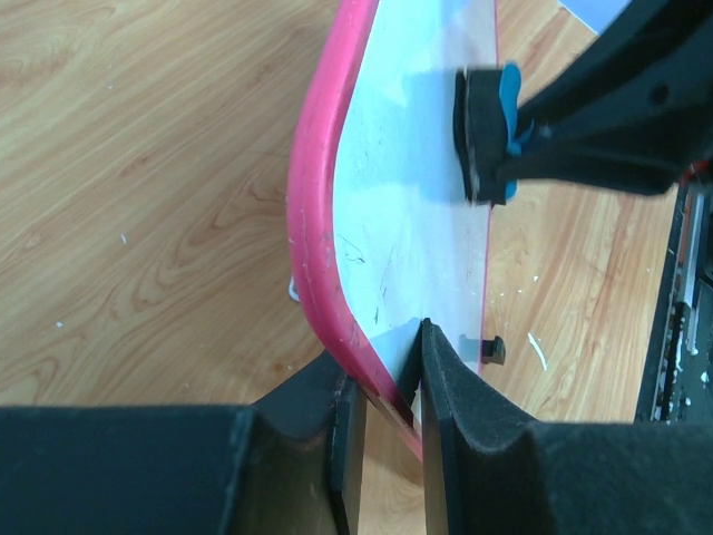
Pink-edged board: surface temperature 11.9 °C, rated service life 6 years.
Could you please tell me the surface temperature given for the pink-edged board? The surface temperature given for the pink-edged board is 11.9 °C.
How much farther away does point <91, 288> sit than point <418, 174>? 15.7 centimetres
The eraser at <486, 134> is how far from point <546, 48>? 50.4 centimetres
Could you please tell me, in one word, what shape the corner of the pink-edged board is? Rounded
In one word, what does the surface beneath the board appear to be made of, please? Wood
How far off is the eraser at <486, 134> from whoever took this picture? 20.8 centimetres
Quick sanity check: point <499, 314> more than 30 centimetres out from the camera? True or false? True
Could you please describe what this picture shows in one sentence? A dark gripper holds the edge of a white board with a pink border above a wood-grain surface, while another dark gripper holds a small black and blue object against the board.
